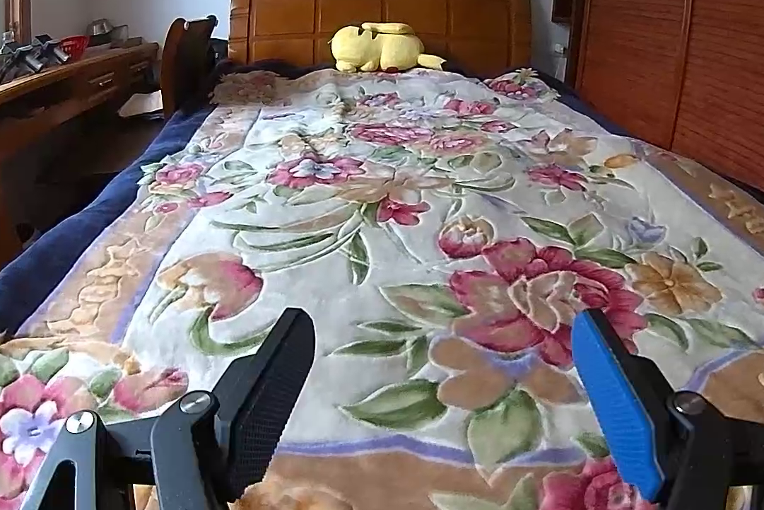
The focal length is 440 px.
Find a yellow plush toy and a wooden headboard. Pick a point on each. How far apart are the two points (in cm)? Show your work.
Yellow plush toy: pixel (391, 48), depth: about 163.4 cm
Wooden headboard: pixel (282, 15), depth: about 172.9 cm
Gap in the image plane: about 56.5 cm
Depth gap = 172.9 - 163.4 = 9.5 cm
Straight-line distance = sqrt(gap in the image plane^2 + depth gap^2) = sqrt(56.5^2 + 9.5^2) = 57.3 cm
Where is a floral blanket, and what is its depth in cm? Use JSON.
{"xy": [443, 220], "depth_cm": 71.0}
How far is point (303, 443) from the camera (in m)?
0.309
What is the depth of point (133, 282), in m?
0.482
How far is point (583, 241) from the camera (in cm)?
67.9
